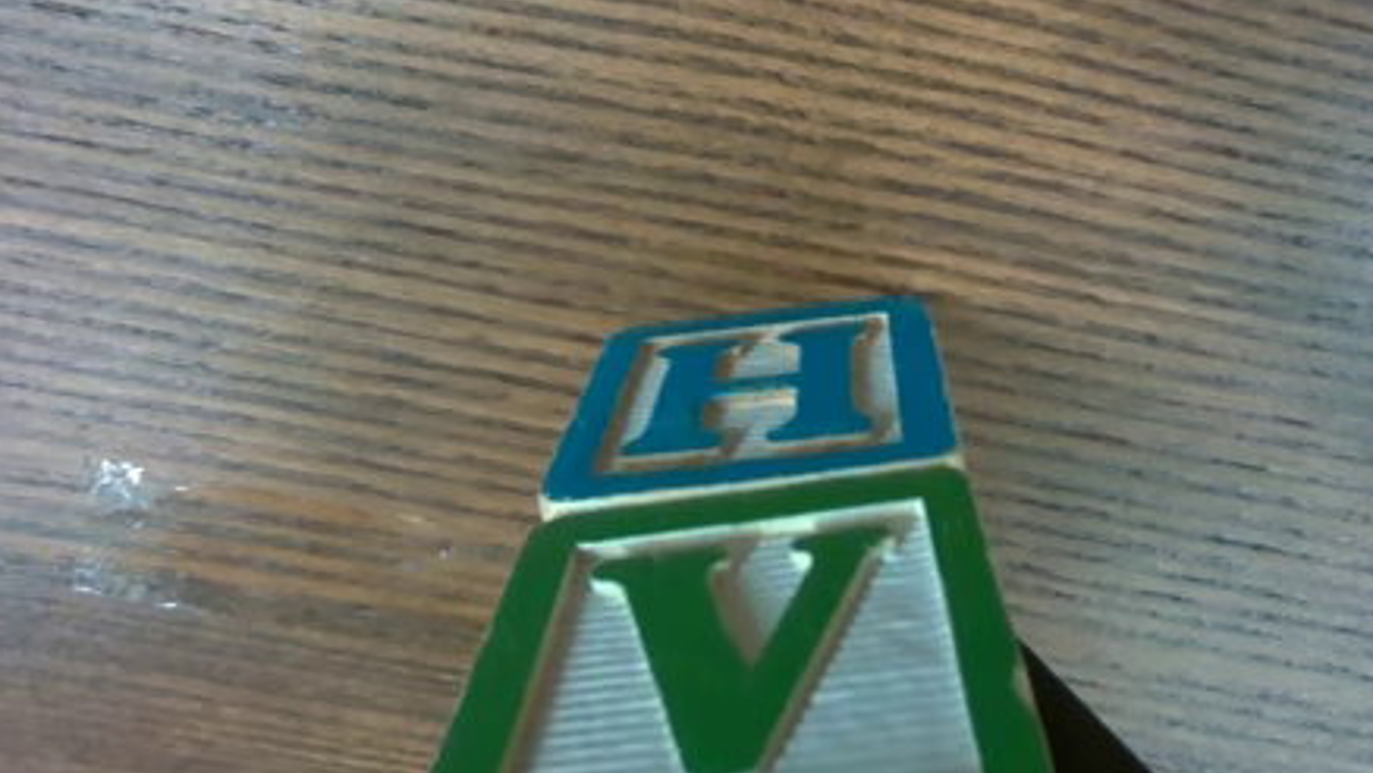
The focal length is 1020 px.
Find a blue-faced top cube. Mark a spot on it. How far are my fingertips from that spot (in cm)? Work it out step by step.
Where the fingertips would meet: pixel (792, 680), depth ≈ 9.5 cm
Blue-faced top cube: pixel (765, 397), depth ≈ 7.9 cm
Forward = object depth - fingertip depth = 7.9 - 9.5 = -1.6 cm
Right of the fingertips ≈ -0.2 cm
Down from the fingertips ≈ -2.8 cm
Total distance = √(forward² + right² + down²) = √((-1.6)² + (-0.2)² + (-2.8)²) = 3.2 cm
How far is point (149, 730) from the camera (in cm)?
11.8
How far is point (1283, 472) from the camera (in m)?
0.104
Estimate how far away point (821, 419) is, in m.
0.075
